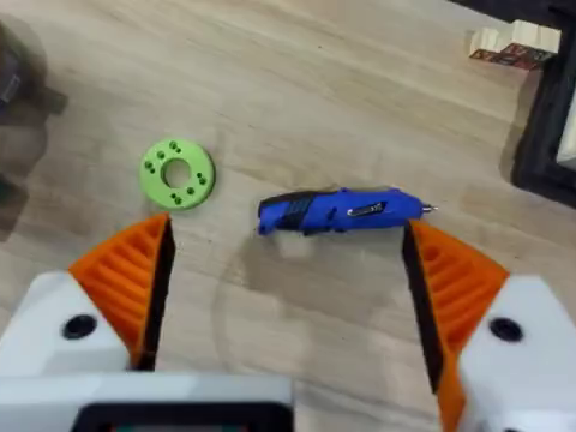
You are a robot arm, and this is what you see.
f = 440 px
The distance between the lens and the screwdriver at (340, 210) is 20.6in.
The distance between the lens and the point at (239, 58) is 22.3in.
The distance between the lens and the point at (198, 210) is 21.8in.
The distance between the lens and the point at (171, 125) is 21.9in.
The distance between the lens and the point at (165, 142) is 21.0in.
